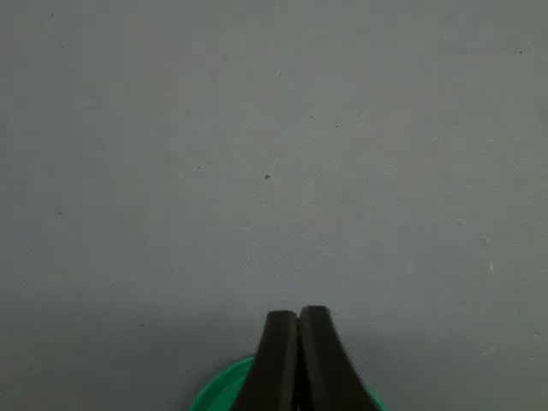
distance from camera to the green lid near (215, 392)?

20.7 centimeters.

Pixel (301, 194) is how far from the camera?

21.2 centimeters.

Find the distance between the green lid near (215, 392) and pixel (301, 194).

8.6 centimeters.

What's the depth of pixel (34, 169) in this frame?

22.1 centimeters.

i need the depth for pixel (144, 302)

21.5 centimeters.

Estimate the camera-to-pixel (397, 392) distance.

20.4 centimeters.

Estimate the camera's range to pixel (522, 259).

20.4 centimeters.

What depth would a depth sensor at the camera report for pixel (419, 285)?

20.6 centimeters.

